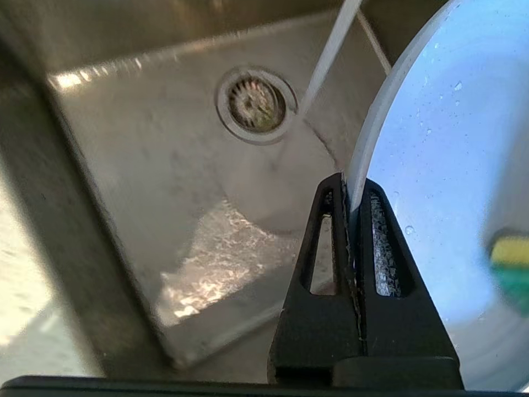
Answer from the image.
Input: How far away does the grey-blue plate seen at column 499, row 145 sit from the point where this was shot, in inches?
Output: Roughly 7.0 in
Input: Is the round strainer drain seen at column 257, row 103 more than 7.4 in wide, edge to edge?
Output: No
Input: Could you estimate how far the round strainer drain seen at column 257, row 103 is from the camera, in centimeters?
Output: Roughly 51.6 cm
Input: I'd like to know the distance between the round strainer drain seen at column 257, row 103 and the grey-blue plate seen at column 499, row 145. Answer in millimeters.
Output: Roughly 396 mm
